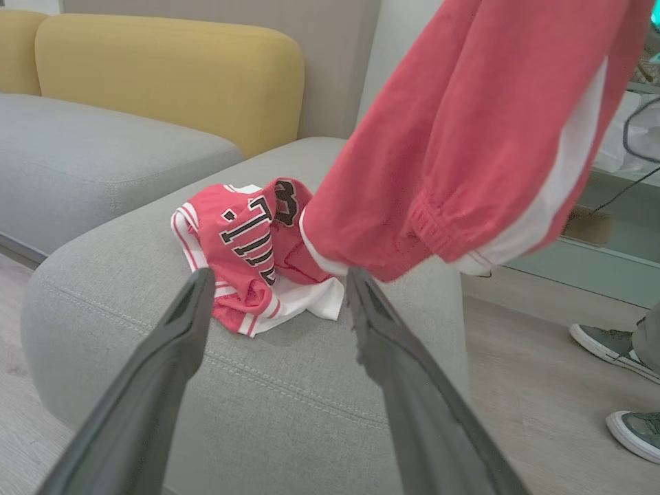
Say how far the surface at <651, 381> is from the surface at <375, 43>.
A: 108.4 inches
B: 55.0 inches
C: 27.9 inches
B
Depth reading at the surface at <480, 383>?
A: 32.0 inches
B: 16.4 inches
A
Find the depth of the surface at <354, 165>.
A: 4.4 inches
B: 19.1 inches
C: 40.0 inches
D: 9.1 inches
D
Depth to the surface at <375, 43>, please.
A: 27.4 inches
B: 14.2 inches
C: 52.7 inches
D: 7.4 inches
C
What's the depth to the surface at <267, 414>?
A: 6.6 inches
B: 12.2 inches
B
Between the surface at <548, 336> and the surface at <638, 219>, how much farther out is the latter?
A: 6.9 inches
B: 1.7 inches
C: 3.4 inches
A
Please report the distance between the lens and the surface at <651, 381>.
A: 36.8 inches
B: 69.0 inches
A
